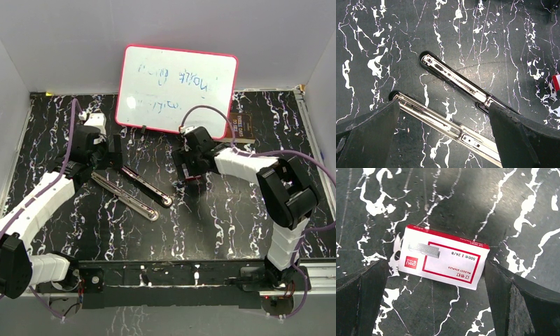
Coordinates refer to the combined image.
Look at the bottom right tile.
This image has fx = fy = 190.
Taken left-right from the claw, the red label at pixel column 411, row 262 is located 1.9 cm left.
